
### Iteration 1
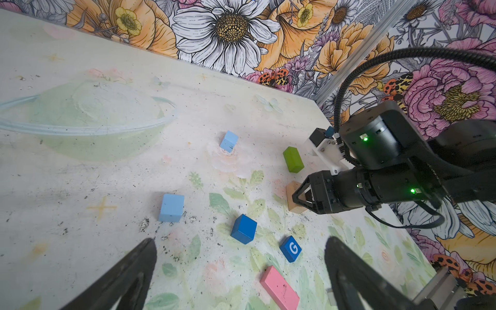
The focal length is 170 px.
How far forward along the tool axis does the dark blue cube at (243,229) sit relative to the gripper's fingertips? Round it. approximately 14 cm
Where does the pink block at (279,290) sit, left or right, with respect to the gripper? right

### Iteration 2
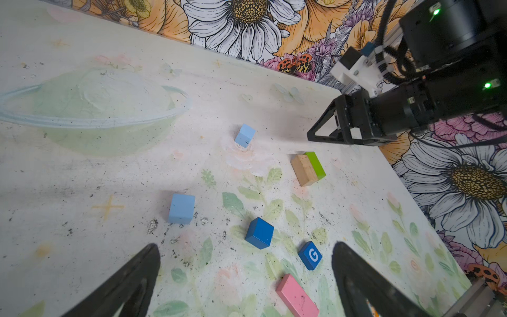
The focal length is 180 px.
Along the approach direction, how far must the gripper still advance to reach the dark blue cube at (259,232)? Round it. approximately 13 cm

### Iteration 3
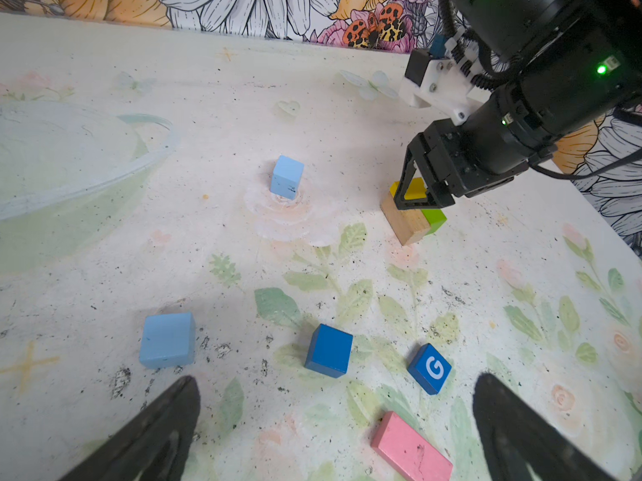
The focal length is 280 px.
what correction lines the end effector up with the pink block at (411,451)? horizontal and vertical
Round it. 6 cm right / 16 cm down

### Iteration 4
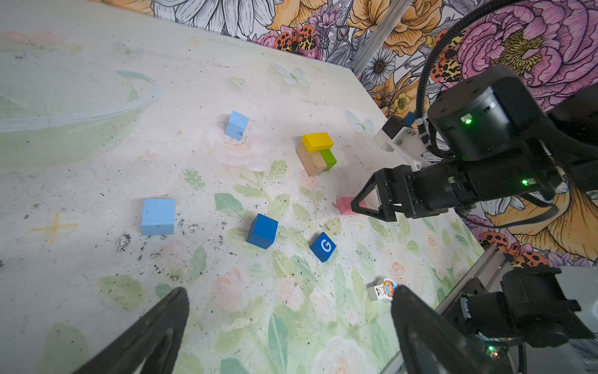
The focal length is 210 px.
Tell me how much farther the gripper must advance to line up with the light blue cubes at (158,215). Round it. approximately 13 cm
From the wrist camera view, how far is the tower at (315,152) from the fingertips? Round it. approximately 33 cm
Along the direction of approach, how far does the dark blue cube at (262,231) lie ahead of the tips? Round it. approximately 16 cm
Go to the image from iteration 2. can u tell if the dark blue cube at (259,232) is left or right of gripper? right

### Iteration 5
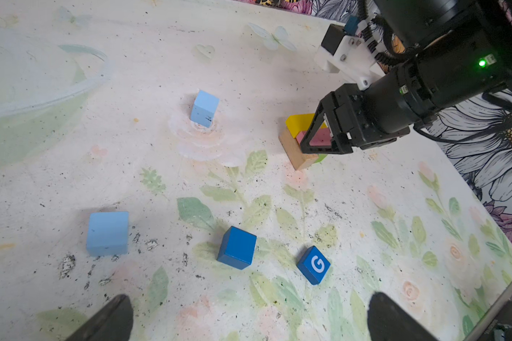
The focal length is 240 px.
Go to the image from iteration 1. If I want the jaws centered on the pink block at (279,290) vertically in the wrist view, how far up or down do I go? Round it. 21 cm down
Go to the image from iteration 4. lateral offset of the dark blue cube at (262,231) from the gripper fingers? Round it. 4 cm left
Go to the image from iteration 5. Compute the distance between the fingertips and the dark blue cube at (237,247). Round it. approximately 16 cm
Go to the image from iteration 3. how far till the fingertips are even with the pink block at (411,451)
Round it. approximately 7 cm
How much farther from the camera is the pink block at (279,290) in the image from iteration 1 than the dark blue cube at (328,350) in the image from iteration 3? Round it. 4 cm
